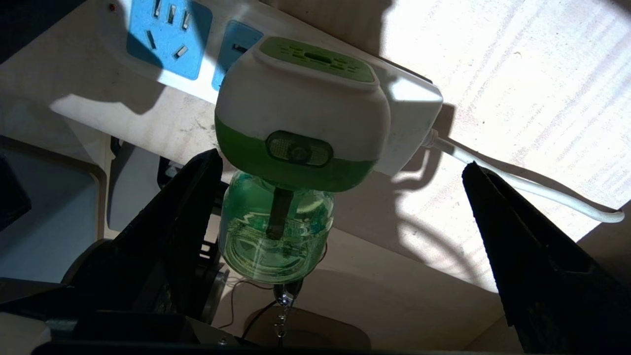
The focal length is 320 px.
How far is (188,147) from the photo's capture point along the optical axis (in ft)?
0.755

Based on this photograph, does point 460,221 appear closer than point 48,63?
No

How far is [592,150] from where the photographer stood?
0.200 metres

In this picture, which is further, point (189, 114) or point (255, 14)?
point (189, 114)

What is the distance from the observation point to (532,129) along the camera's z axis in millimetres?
193

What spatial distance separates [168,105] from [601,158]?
0.286 metres

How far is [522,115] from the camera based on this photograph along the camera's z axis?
7.42 inches

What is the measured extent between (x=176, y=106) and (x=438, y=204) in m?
0.205

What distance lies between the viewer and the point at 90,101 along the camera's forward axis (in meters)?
0.204

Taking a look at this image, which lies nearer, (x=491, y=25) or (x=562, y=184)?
(x=491, y=25)

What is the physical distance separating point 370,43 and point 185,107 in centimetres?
12.8

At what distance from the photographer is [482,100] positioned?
184mm

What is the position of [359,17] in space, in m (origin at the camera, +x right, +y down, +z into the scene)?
(0.022, -0.083, 0.163)

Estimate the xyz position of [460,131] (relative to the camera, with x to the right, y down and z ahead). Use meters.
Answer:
(0.089, -0.029, 0.197)

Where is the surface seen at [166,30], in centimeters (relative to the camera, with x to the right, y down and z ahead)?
(-8.1, -8.0, 16.9)

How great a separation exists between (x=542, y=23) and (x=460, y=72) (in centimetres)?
4.2

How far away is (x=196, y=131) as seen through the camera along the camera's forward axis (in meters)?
0.224

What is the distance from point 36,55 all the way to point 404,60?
21.4 centimetres

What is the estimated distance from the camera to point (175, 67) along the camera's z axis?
0.180 metres

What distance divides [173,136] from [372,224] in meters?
0.165

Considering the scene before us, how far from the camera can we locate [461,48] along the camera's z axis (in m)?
0.168
